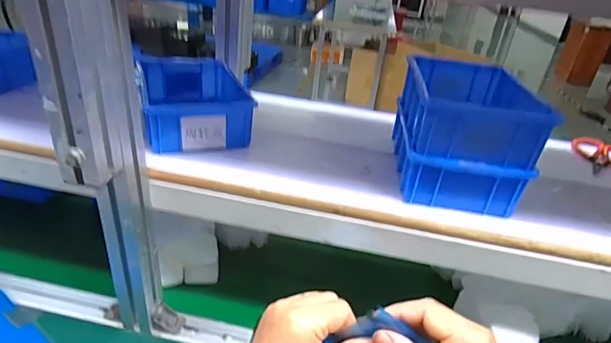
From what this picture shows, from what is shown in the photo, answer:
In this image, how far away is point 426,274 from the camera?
0.661m

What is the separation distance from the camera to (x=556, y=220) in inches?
19.17

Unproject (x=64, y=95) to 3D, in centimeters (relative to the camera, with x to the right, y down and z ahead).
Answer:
(-20.2, -6.4, 34.2)

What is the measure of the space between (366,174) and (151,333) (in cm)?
35.0

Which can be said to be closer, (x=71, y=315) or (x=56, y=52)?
(x=56, y=52)

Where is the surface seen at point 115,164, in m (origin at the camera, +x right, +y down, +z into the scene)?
(-0.187, -0.007, 0.400)

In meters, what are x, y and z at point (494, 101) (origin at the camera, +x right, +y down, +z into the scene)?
(0.259, -0.095, 0.555)

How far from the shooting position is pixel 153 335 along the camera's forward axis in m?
0.534

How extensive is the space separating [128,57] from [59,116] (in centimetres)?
8.6

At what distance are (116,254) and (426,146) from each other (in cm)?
37.3

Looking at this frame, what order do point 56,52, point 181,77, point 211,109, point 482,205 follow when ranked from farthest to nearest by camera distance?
point 181,77
point 211,109
point 482,205
point 56,52

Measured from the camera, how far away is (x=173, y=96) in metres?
0.640

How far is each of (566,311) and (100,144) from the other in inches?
25.38

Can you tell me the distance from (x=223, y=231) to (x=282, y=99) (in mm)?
247

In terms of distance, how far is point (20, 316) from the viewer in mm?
538

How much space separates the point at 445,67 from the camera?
0.553m

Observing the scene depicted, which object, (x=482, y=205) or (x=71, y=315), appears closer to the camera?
(x=482, y=205)

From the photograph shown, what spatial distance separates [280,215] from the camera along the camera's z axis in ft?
1.577

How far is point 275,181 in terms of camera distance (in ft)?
1.676

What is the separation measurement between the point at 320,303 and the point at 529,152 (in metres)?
0.260

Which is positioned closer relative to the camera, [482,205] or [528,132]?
[528,132]

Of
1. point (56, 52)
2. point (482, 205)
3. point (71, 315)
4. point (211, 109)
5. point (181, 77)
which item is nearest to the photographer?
point (56, 52)

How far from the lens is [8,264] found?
0.649 m
